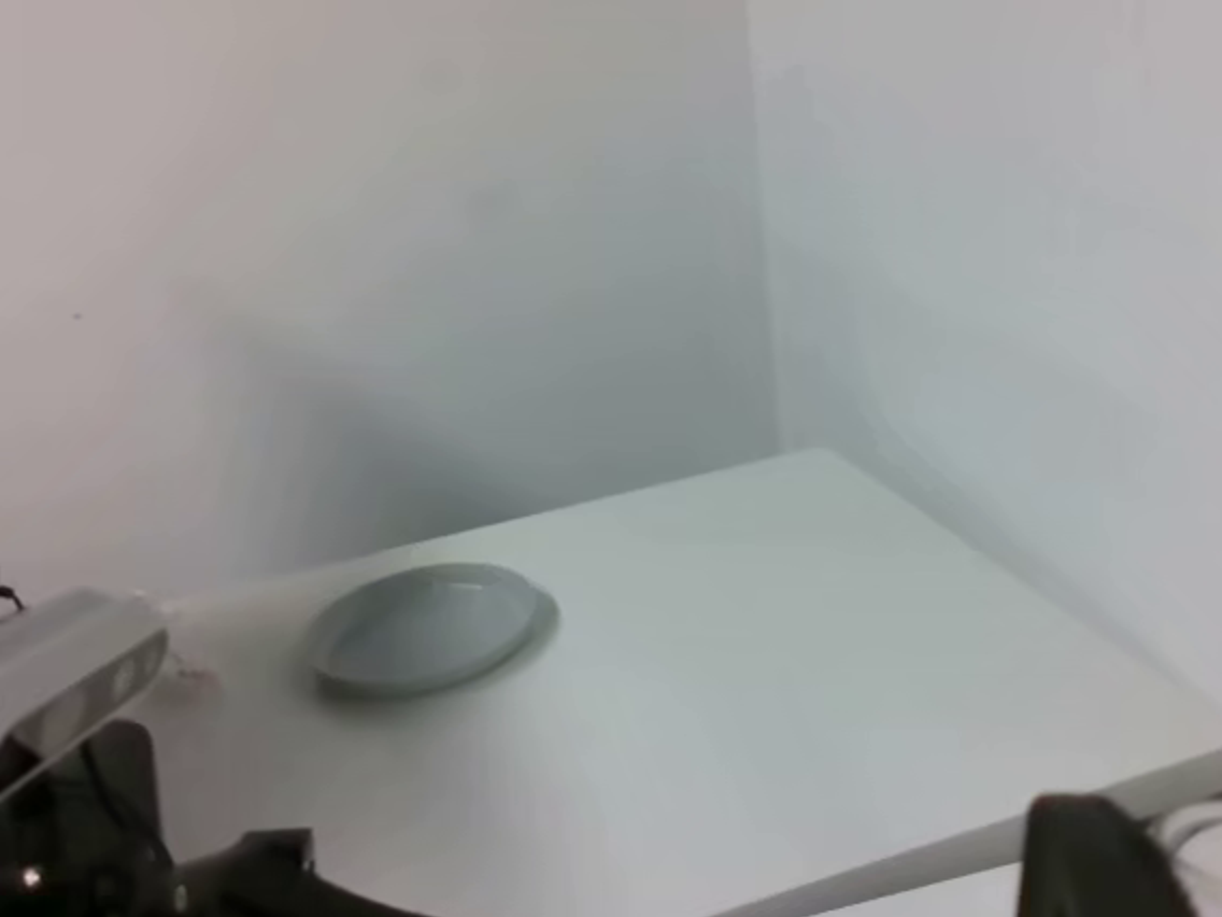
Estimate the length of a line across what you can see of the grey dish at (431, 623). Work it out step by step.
Physical span ~ 17.5 cm
Edge pixels: (308, 664), (550, 595)
Span in the image = sqrt((550 - 308)**2 + (664 - 595)**2) = 252 px
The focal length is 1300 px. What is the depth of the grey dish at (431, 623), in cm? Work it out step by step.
Depth = focal length * physical span / span in the image = 1300 * 17.5 / 252 = 90.3 cm
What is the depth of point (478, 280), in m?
1.145
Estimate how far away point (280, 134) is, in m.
1.049
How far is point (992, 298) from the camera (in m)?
0.870
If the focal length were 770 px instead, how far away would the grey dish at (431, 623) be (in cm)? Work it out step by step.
Depth = focal length * physical span / span in the image = 770 * 17.5 / 252 = 53.5 cm
